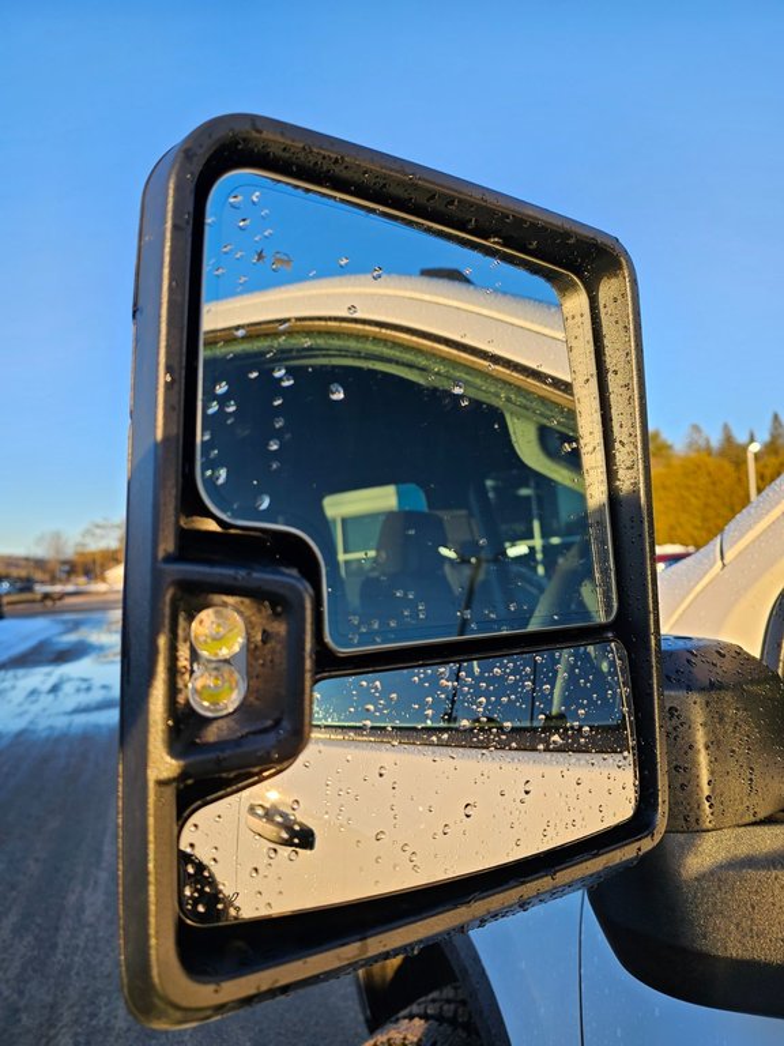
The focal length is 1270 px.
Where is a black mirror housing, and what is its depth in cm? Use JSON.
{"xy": [297, 586], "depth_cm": 49.5}
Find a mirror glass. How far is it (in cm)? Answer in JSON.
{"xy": [394, 417], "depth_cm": 64.4}
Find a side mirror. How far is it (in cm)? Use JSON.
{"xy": [372, 565], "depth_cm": 60.0}
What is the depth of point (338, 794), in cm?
54.3
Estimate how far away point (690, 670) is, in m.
0.706
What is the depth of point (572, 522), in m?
0.678
